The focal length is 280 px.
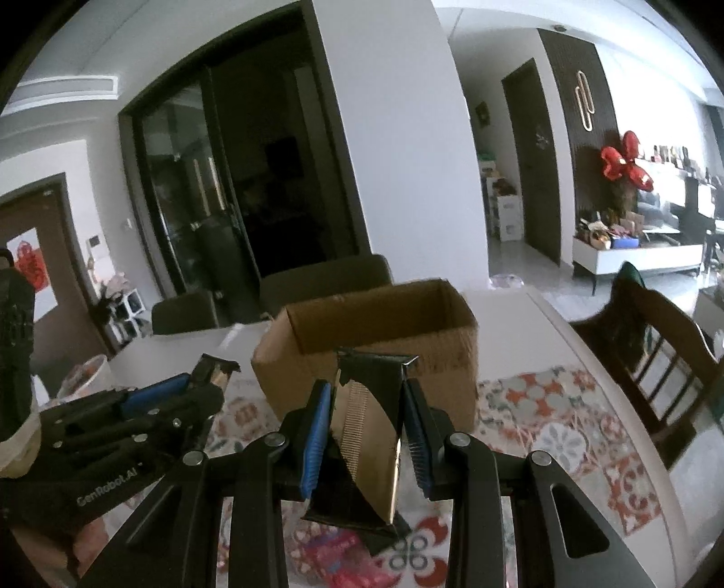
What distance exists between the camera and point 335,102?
3.423 feet

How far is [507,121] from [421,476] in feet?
12.454

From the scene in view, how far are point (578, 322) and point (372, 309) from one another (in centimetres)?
47.1

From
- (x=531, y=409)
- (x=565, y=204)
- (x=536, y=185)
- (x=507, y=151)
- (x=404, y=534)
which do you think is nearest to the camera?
(x=404, y=534)

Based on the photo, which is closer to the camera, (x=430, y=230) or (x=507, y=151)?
(x=430, y=230)

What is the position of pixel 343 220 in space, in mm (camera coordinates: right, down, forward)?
(-125, -498, 1462)

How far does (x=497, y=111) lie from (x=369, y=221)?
3.011 metres

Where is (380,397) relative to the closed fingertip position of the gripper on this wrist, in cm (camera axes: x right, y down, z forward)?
(0.5, 0.0, -1.6)

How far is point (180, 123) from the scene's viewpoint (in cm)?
117.9

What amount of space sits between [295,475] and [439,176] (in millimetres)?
1364

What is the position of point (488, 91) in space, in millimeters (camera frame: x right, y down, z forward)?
(1616, -2929, 2584)

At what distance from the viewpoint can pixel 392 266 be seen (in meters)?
1.422

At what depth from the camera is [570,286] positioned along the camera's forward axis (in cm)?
192.0

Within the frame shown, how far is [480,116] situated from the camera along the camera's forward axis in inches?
123.09

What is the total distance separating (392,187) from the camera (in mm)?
1234

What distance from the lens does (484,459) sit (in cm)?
6.6

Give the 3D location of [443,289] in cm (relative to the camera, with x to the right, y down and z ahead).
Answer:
(10.4, -3.0, 36.8)

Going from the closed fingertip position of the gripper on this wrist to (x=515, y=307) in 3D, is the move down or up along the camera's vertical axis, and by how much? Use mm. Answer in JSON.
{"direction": "up", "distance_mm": 45}

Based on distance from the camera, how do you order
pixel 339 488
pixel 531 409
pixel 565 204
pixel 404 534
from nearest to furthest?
pixel 339 488 → pixel 404 534 → pixel 531 409 → pixel 565 204

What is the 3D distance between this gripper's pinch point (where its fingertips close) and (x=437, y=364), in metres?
0.142

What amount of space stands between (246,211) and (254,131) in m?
0.494

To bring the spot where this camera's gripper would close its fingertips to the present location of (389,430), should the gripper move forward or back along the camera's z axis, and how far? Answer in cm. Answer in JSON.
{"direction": "back", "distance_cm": 2.8}

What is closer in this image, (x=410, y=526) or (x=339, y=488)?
(x=339, y=488)

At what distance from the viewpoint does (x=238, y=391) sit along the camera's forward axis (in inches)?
18.90

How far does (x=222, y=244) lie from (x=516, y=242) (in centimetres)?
325.6

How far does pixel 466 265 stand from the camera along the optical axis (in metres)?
1.385

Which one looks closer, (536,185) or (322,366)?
(322,366)
